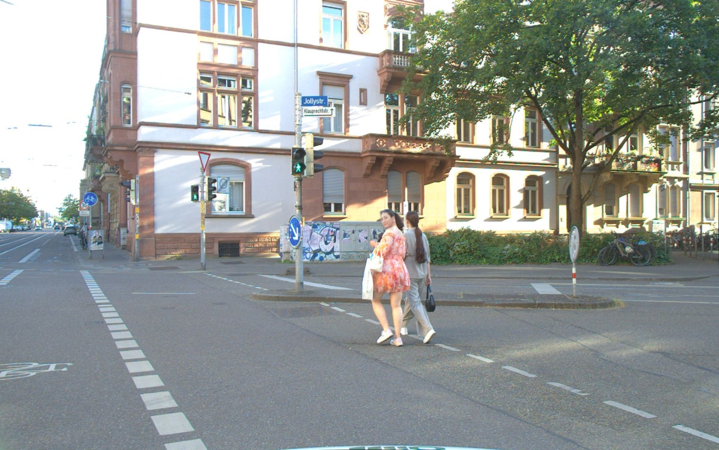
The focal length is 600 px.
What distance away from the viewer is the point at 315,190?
29.4m

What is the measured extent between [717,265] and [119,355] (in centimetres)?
2192

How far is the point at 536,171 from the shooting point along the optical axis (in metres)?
35.7

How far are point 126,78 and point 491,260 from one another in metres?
17.8

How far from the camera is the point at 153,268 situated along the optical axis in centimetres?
2253

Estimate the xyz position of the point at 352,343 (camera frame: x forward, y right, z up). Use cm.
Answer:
(804, -17, -154)

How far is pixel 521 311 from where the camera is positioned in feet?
35.2

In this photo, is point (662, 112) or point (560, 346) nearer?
point (560, 346)

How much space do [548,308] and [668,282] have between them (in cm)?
820

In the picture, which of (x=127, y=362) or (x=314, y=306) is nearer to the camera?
(x=127, y=362)

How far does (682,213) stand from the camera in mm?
41334

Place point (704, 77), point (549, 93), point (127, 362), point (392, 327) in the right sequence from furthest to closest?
point (704, 77), point (549, 93), point (392, 327), point (127, 362)

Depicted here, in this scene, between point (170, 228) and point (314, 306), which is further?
point (170, 228)

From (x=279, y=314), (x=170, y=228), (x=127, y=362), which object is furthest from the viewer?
(x=170, y=228)

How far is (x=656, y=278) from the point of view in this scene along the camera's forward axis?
18.9 meters

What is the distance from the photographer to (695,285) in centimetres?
1632

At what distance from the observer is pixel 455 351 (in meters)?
7.46

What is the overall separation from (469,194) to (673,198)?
16.7 m

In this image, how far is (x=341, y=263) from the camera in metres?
24.1

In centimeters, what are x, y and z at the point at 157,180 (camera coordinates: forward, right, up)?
(2633, -906, 169)

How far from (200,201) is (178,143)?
5672 mm

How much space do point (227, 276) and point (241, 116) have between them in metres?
10.9

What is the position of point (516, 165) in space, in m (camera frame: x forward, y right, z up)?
(35.01, 8.74, 3.08)
